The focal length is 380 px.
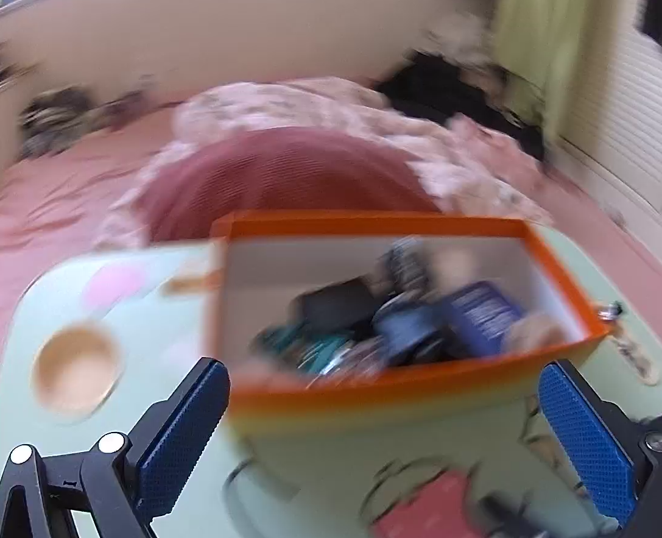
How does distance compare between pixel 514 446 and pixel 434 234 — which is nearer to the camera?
pixel 514 446

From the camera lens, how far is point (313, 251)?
0.926ft

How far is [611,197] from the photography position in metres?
0.888

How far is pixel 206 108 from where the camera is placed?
69.3cm

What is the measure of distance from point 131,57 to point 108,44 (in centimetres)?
11.2

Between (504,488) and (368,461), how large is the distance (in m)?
0.087

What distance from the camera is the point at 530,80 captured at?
38.63 inches

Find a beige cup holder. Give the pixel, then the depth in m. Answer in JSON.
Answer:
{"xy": [75, 373], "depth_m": 0.224}

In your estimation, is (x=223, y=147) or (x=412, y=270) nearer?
(x=412, y=270)

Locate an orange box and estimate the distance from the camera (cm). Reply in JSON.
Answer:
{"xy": [383, 396], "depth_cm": 18.6}

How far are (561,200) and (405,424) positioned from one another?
0.979m

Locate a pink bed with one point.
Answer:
(49, 187)

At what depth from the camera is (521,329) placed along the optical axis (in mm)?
238

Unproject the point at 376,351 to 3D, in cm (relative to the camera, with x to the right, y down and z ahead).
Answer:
(2.8, 5.2, 23.3)

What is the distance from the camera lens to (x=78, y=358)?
23.3cm

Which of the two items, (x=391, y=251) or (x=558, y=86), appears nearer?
(x=391, y=251)

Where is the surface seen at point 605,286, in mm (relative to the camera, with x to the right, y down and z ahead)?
(296, 22, 330)

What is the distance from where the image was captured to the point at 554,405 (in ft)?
0.286

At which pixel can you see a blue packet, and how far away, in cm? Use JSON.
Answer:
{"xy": [481, 315], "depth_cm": 26.1}

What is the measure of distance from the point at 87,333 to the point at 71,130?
1170mm

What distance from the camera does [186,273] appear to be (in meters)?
0.309
